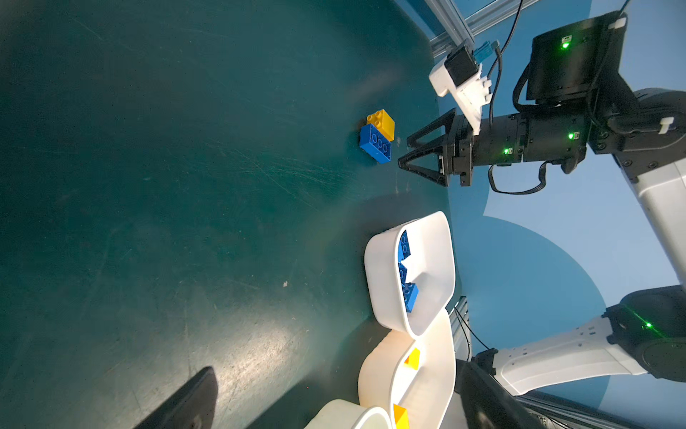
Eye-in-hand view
<question>Can you see if the blue brick seen at <375, 143> is left of the fingertips?</question>
<answer>no</answer>
<question>Which way and how far, horizontally and vertically, to line the fingers up with the yellow lego seen at <379, 119>?</question>
<answer>right by 7.0 centimeters, then up by 6.7 centimeters</answer>
<question>What's the vertical misalignment between the gripper heading and the blue brick seen at <375, 143>, seen in the wrist cam?</question>
<answer>up by 3.6 centimeters</answer>
<question>Project the fingertip-to-blue brick seen at <375, 143> vector onto the approach axis: how long is it?</question>
<answer>33.1 centimeters</answer>
